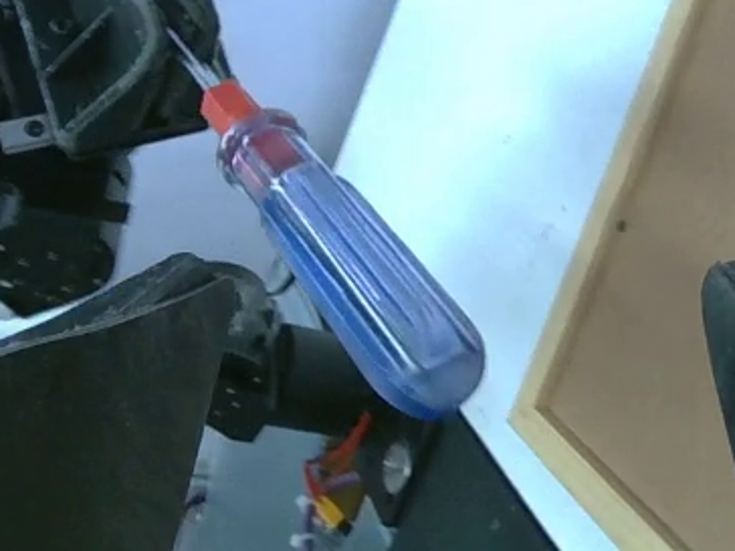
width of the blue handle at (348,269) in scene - 2 cm
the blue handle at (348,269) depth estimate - 16 cm
